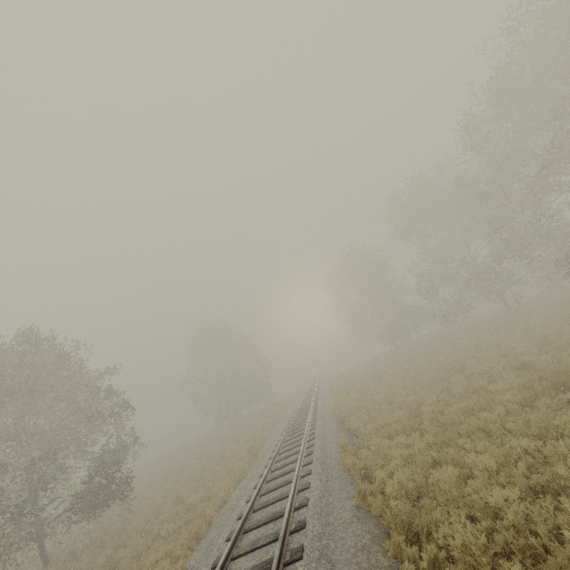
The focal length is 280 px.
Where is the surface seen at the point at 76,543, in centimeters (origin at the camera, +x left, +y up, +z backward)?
(1200, -1487, -1638)

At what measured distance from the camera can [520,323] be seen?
781 inches

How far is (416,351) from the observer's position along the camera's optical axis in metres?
32.3

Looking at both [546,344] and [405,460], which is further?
[546,344]

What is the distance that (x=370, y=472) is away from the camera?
8352mm

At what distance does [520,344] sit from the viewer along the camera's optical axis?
1505cm

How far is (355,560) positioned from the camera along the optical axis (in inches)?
210

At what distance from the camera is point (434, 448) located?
8.96 m

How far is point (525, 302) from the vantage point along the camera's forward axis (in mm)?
29359

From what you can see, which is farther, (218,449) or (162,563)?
(218,449)

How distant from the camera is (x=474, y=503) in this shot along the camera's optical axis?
5.50 m

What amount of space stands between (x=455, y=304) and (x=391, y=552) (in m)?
29.7

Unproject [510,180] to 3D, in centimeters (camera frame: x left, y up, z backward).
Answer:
(-1695, 785, -2139)

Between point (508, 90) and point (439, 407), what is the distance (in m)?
19.7

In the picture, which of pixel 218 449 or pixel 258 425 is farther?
pixel 258 425

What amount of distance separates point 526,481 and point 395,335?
33281 millimetres

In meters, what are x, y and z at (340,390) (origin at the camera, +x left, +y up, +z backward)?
(-5.55, -10.52, -28.42)

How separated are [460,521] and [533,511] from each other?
1.23 metres

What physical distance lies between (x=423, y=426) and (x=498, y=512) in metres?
5.47

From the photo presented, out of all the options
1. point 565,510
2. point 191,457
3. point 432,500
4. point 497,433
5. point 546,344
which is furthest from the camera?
point 191,457

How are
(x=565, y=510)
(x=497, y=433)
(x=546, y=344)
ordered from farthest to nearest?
1. (x=546, y=344)
2. (x=497, y=433)
3. (x=565, y=510)
